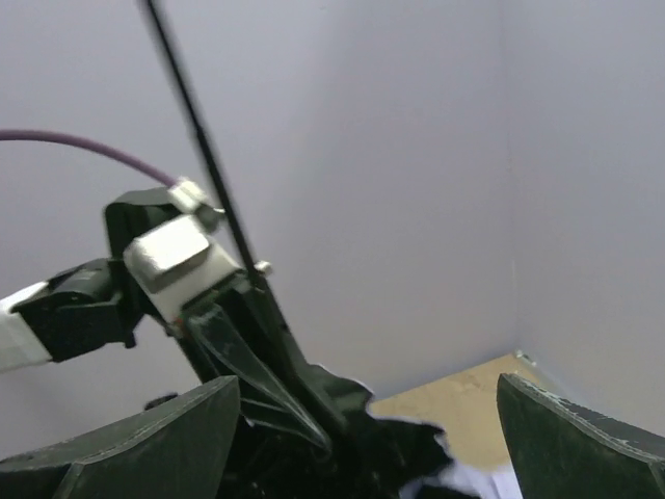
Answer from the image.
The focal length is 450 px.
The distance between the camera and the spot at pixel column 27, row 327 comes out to 0.37 m.
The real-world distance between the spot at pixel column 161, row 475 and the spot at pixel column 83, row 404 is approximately 0.83 m.
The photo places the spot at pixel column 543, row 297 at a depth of 0.79 m.
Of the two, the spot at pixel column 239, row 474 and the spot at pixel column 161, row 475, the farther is the spot at pixel column 239, row 474.
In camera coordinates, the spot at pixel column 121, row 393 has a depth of 0.80 m.
